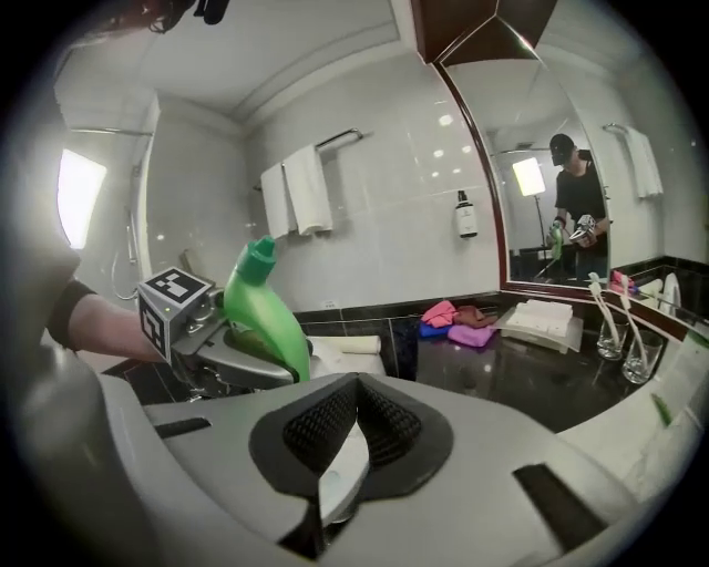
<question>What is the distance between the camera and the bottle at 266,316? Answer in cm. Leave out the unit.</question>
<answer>13.8</answer>
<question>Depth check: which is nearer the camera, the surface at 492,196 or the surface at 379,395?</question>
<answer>surface at 379,395</answer>
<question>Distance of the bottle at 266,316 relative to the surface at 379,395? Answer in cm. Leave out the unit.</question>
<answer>11.4</answer>
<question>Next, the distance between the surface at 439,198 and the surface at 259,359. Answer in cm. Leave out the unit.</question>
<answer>69.9</answer>
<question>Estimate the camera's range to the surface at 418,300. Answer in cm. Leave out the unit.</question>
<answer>66.6</answer>
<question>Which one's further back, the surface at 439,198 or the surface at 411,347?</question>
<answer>surface at 411,347</answer>
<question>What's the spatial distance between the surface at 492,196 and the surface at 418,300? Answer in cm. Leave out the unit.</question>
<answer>49.8</answer>
